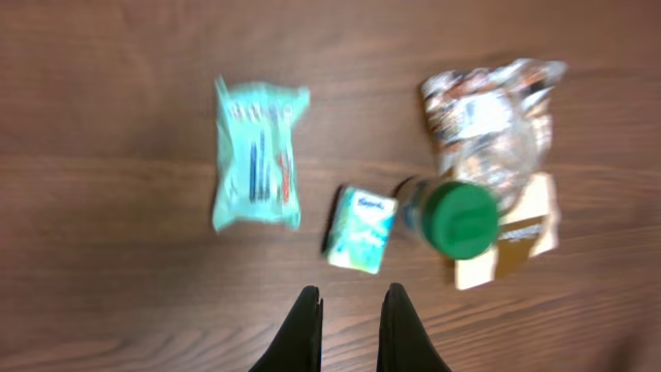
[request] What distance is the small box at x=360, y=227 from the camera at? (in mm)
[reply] Somewhere near 315mm.
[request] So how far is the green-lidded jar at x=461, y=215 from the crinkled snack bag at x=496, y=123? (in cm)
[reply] approx 12.1cm
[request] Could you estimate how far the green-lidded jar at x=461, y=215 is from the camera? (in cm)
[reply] The depth is 27.9cm.
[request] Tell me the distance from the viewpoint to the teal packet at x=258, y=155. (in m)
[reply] Estimated at 0.291m.
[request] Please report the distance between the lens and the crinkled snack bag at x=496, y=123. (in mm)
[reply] Somewhere near 338mm.
